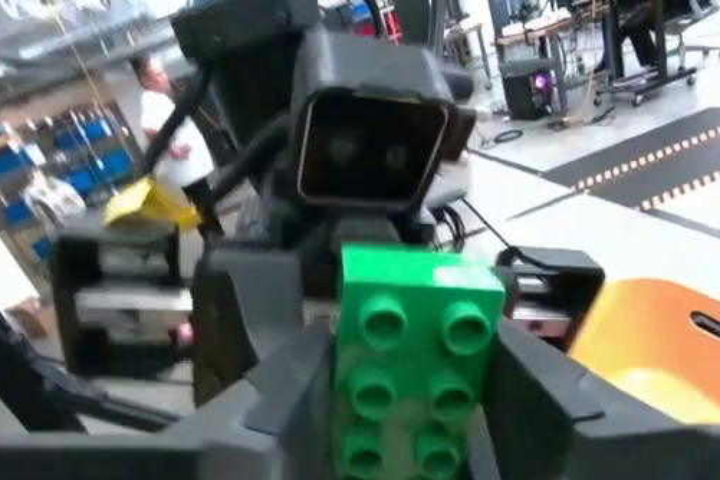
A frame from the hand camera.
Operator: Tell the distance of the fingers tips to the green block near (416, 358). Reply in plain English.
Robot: About 2.2 centimeters from the green block near (416, 358).
